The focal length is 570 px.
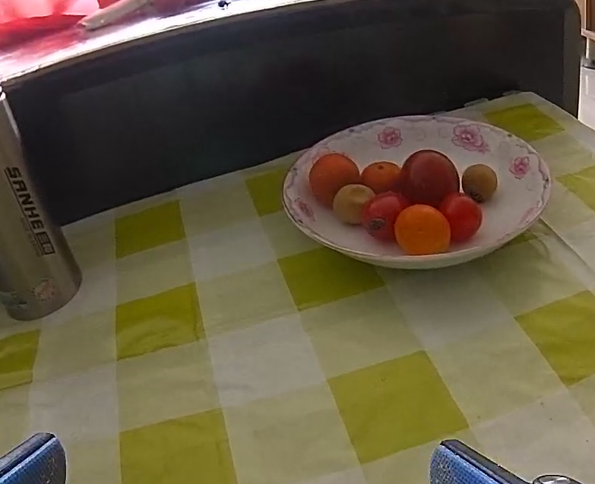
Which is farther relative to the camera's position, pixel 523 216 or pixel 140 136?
pixel 140 136

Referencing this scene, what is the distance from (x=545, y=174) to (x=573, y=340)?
0.392 ft

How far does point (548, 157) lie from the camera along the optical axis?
0.42 metres

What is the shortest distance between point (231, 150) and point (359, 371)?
0.811 feet

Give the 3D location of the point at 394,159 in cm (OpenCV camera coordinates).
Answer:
(7.4, -6.5, 43.2)

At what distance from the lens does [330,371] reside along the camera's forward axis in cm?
28.9

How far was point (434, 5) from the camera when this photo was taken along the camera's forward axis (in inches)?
17.54

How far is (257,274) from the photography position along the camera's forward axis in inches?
14.32

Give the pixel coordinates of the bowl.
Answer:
(416,256)

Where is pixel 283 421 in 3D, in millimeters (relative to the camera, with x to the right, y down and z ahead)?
(-6, 86, 266)

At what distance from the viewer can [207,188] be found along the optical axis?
46.5 centimetres

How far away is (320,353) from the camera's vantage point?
0.983 feet

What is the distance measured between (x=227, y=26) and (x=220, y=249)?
17.0 centimetres

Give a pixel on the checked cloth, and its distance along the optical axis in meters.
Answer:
[238, 346], 0.312 meters

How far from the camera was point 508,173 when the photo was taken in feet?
1.26

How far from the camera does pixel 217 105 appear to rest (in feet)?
1.45

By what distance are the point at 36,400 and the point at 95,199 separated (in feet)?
0.68

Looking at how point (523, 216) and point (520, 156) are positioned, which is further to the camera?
point (520, 156)

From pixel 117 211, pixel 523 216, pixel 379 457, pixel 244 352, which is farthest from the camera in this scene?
pixel 117 211
